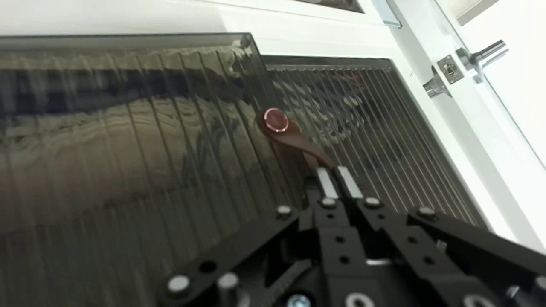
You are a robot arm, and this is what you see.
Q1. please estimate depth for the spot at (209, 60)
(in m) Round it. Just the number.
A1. 0.21

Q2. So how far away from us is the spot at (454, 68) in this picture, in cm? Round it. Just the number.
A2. 66

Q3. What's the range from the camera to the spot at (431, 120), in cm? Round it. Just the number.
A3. 32

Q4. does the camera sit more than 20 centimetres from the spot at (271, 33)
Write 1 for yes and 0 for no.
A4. 1

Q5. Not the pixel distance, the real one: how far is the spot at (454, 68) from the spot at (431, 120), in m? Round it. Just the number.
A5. 0.43

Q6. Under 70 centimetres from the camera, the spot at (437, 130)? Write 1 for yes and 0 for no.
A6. 1

